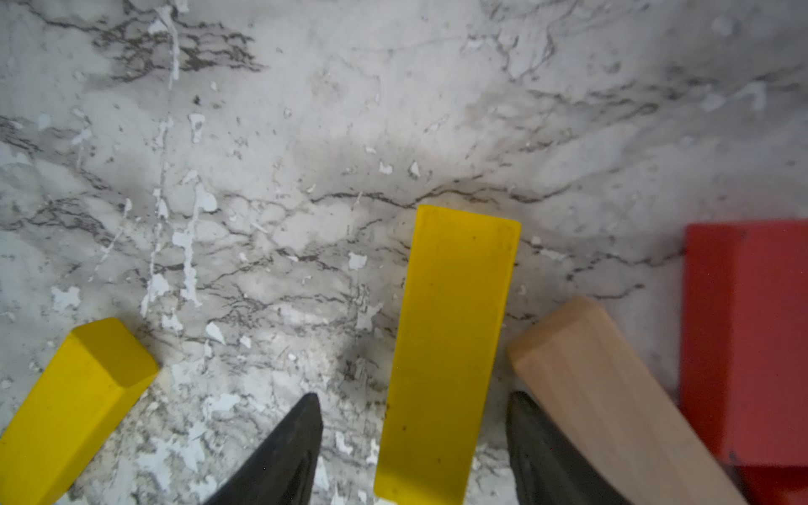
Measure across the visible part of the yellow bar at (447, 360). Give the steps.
Real span: about 2.9 cm
Edges: (394, 351), (491, 368)
Span in the image = sqrt((491 - 394)^2 + (368 - 351)^2) = 98 px
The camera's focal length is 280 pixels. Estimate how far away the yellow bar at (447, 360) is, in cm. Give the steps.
Distance from the camera = focal length * real span / span in the image = 280 * 2.9 / 98 = 8.3 cm
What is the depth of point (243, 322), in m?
0.11
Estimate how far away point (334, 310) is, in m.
0.10
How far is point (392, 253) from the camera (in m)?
0.10
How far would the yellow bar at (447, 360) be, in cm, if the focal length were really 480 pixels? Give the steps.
Distance from the camera = focal length * real span / span in the image = 480 * 2.9 / 98 = 14.2 cm
